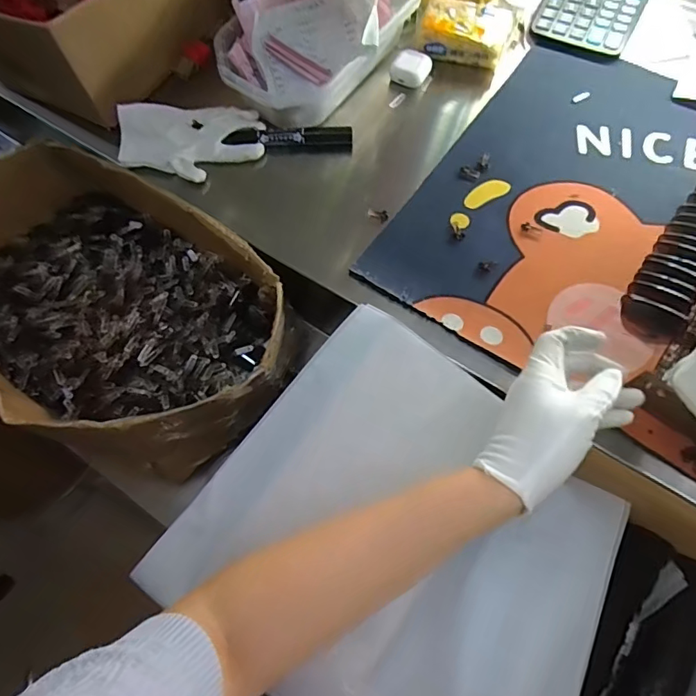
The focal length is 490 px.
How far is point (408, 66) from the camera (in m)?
0.602
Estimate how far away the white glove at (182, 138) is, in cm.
58.7
